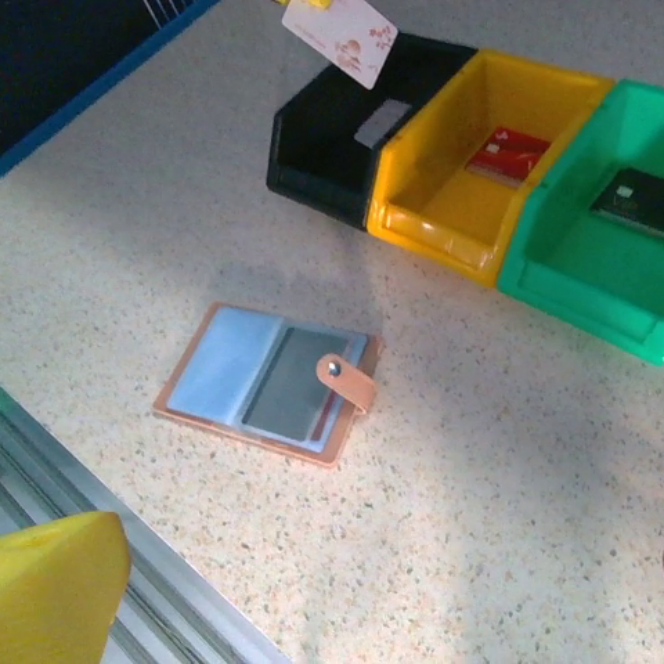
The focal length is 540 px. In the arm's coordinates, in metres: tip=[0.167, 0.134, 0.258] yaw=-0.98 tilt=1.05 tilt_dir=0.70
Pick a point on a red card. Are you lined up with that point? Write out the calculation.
Red card: pixel (509, 155)
Where the gripper would land if it went straight down: (478, 643)
Error right in the picture ≈ 0.062 m
Error up in the picture ≈ 0.375 m
Picture right, in the arm's axes = (cos(yaw), sin(yaw)) = (cos(-0.98), sin(-0.98)) = (0.557, -0.830)
Picture up, in the arm's axes = (-sin(yaw), cos(yaw)) = (0.830, 0.557)
Move = error right × picture right + error up × picture up = 0.062 × (0.557, -0.830) + 0.375 × (0.830, 0.557) = (0.346, 0.157) m
Goal = tip + move = (0.167, 0.134) + (0.346, 0.157) = (0.513, 0.291) m
Length of the move = √(0.346² + 0.157²) = 0.380 m
Lined up (within 0.02 m)? 0.380 ≥ 0.02, so no
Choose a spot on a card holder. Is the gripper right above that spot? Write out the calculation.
Card holder: pixel (278, 383)
Where the gripper would land if it went straight down: (478, 643)
Error right in the picture ≈ -0.132 m
Error up in the picture ≈ 0.170 m
Picture right, in the arm's axes = (cos(yaw), sin(yaw)) = (cos(-0.98), sin(-0.98)) = (0.557, -0.830)
Picture up, in the arm's axes = (-sin(yaw), cos(yaw)) = (0.830, 0.557)
Move = error right × picture right + error up × picture up = -0.132 × (0.557, -0.830) + 0.170 × (0.830, 0.557) = (0.068, 0.204) m
Goal = tip + move = (0.167, 0.134) + (0.068, 0.204) = (0.235, 0.338) m
Length of the move = √(0.068² + 0.204²) = 0.215 m
Lined up (within 0.02 m)? 0.215 ≥ 0.02, so no
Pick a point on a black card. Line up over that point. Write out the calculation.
Black card: pixel (659, 206)
Where the gripper would land if it went straight down: (478, 643)
Error right in the picture ≈ 0.166 m
Error up in the picture ≈ 0.293 m
Picture right, in the arm's axes = (cos(yaw), sin(yaw)) = (cos(-0.98), sin(-0.98)) = (0.557, -0.830)
Picture up, in the arm's axes = (-sin(yaw), cos(yaw)) = (0.830, 0.557)
Move = error right × picture right + error up × picture up = 0.166 × (0.557, -0.830) + 0.293 × (0.830, 0.557) = (0.336, 0.025) m
Goal = tip + move = (0.167, 0.134) + (0.336, 0.025) = (0.503, 0.159) m
Length of the move = √(0.336² + 0.025²) = 0.337 m
Already lined up (within 0.02 m)? 0.337 ≥ 0.02, so no
